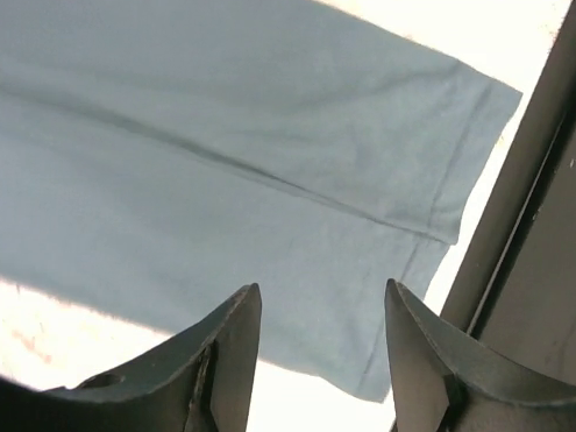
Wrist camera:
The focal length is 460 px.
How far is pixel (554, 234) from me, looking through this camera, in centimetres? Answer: Around 31.5 cm
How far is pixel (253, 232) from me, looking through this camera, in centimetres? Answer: Around 32.7 cm
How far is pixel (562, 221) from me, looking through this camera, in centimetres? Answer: Around 31.2 cm
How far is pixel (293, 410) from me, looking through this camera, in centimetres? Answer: Around 35.8 cm
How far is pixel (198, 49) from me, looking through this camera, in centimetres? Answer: Around 30.1 cm
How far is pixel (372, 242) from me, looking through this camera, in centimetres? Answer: Around 32.5 cm
